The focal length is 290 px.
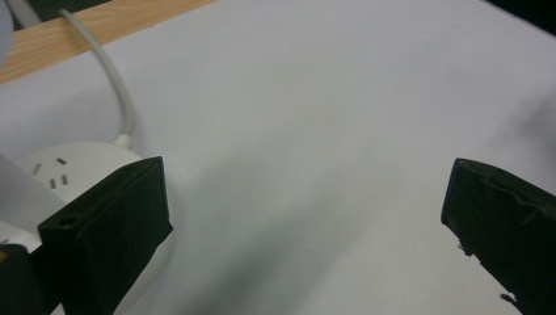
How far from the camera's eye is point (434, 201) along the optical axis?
0.232 metres

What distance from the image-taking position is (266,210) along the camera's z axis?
212 mm

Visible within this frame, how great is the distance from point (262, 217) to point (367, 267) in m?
0.082

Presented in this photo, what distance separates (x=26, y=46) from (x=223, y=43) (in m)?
0.189

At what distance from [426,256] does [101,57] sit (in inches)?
12.99

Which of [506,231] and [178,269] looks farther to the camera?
[178,269]

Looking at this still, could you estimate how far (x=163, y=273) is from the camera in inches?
7.18

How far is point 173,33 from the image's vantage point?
0.982 feet

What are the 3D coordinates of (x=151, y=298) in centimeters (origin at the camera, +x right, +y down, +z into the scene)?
(-7.8, 8.7, 17.5)

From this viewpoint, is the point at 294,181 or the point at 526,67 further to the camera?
the point at 526,67

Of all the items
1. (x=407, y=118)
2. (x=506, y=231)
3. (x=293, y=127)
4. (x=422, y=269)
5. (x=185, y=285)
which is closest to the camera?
(x=506, y=231)

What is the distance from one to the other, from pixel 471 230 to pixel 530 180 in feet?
0.817

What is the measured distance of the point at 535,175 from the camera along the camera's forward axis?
25.7 centimetres

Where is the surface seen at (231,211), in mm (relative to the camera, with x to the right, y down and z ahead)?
(-34, 40, 208)

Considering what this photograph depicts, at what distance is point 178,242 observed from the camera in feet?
0.636

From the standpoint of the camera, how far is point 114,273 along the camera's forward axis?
6.5cm

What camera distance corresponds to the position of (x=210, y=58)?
28.6 centimetres
